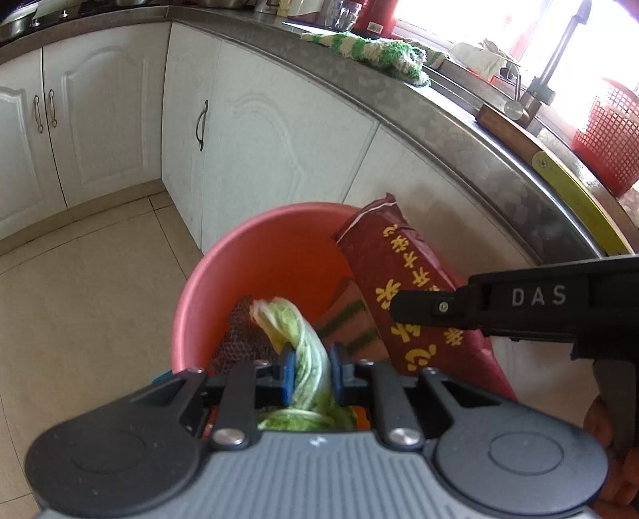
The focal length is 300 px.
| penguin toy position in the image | Can't see any penguin toy |
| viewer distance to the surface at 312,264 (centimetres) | 23.9 |
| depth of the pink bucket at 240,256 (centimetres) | 17.9 |
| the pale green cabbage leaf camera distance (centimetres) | 12.7 |
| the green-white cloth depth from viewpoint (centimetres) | 19.8 |
